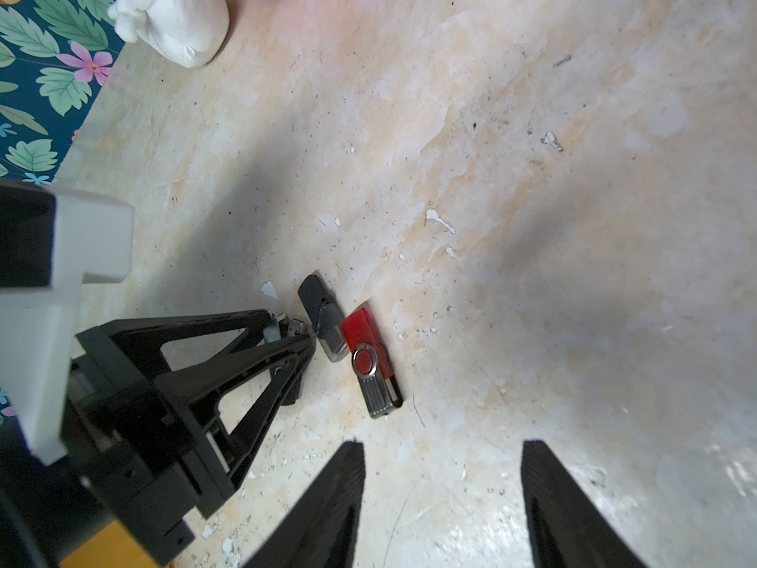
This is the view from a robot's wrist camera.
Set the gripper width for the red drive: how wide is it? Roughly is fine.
The red drive: about 2 cm.
